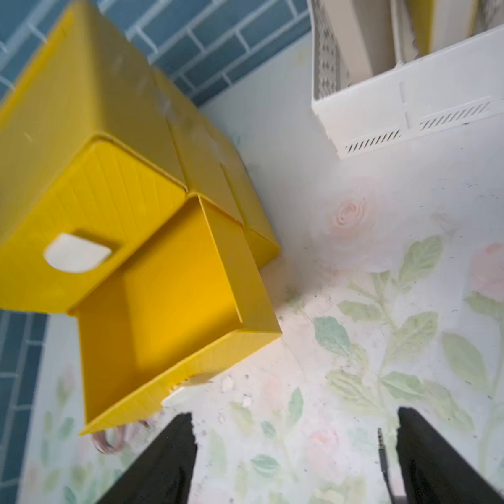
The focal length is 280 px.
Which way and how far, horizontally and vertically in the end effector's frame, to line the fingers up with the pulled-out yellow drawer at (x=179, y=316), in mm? It's 118 mm to the left and 96 mm down in the gripper's frame.
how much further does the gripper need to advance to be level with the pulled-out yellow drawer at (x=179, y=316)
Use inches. The pulled-out yellow drawer at (x=179, y=316): 7.2 in.
